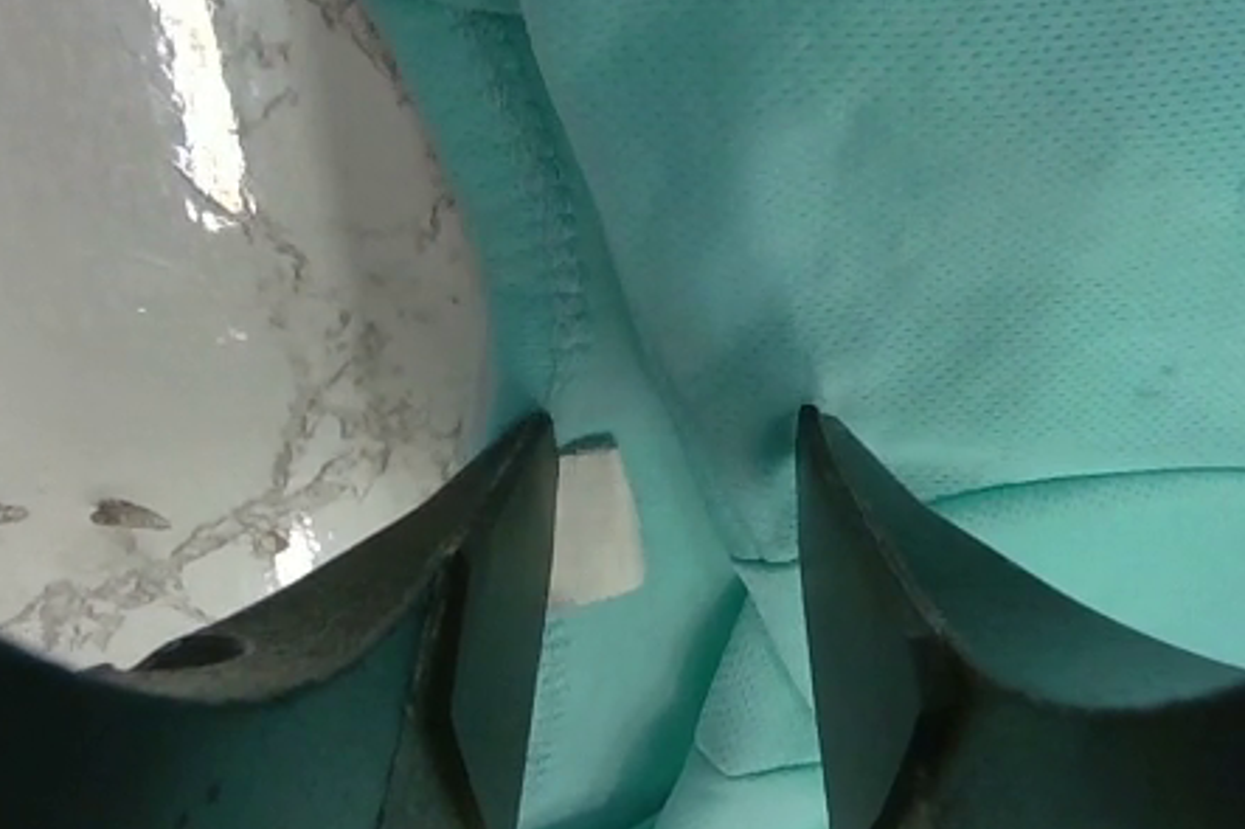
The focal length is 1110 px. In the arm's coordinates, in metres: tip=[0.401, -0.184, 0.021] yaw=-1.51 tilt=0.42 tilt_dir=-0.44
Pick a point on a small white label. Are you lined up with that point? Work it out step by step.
Small white label: pixel (600, 563)
Where the gripper would land: (663, 427)
Offset right in the image: about -0.010 m
Offset up in the image: about -0.026 m
Image right, in the arm's axes = (cos(yaw), sin(yaw)) = (cos(-1.51), sin(-1.51)) = (0.061, -0.998)
Image up, in the arm's axes = (-sin(yaw), cos(yaw)) = (0.998, 0.061)
Move = offset right * image right + offset up * image up = -0.010 * (0.061, -0.998) + (-0.026) * (0.998, 0.061) = (-0.027, 0.008) m
New position = tip + move = (0.401, -0.184) + (-0.027, 0.008) = (0.374, -0.176) m
Length of the move = sqrt((-0.027)^2 + 0.008^2) = 0.028 m
Lined up (within 0.02 m)? 0.028 >= 0.02, so no
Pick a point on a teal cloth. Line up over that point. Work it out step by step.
Teal cloth: pixel (1105, 155)
Where the gripper would land: (663, 427)
Offset right in the image: about 0.054 m
Offset up in the image: about 0.039 m
Image right, in the arm's axes = (cos(yaw), sin(yaw)) = (cos(-1.51), sin(-1.51)) = (0.061, -0.998)
Image up, in the arm's axes = (-sin(yaw), cos(yaw)) = (0.998, 0.061)
Move = offset right * image right + offset up * image up = 0.054 * (0.061, -0.998) + 0.039 * (0.998, 0.061) = (0.042, -0.052) m
New position = tip + move = (0.401, -0.184) + (0.042, -0.052) = (0.443, -0.236) m
Length of the move = sqrt(0.042^2 + (-0.052)^2) = 0.067 m
Lined up already (within 0.02 m)? 0.067 >= 0.02, so no
